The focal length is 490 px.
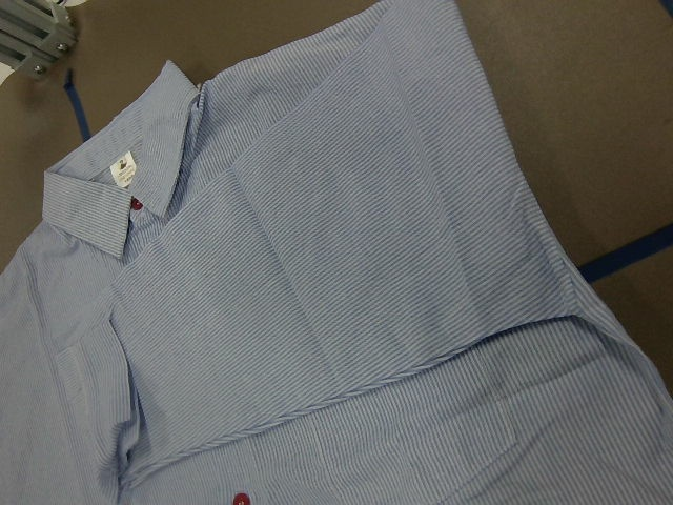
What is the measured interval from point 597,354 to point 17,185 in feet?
1.64

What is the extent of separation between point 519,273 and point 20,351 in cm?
42.8

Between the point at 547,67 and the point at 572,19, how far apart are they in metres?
0.03

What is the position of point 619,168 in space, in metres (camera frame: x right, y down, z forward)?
(0.148, -0.043, 0.256)

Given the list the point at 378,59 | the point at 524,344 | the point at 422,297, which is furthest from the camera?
the point at 378,59

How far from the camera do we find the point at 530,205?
0.26 meters

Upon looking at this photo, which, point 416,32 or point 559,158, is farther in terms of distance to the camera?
point 416,32

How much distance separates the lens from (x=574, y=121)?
0.27 m

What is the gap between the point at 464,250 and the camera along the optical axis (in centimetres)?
27.5

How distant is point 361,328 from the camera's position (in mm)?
298

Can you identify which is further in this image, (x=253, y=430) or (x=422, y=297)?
(x=253, y=430)

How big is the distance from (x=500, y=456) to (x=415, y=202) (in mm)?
149

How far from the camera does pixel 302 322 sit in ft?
1.04

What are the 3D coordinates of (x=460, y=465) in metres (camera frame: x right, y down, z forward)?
(0.067, 0.118, 0.268)

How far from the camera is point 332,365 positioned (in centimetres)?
30.5

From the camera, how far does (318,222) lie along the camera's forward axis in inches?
12.62

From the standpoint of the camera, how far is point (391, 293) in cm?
29.5

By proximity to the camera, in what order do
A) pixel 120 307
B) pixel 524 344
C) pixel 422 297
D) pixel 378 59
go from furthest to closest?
pixel 120 307
pixel 378 59
pixel 422 297
pixel 524 344

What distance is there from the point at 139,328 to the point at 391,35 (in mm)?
281

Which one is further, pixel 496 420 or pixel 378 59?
pixel 378 59

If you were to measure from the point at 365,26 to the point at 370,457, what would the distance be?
0.27 m

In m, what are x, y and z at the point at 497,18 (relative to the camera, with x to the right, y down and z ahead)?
(0.096, -0.139, 0.290)

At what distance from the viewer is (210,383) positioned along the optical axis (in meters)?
0.34
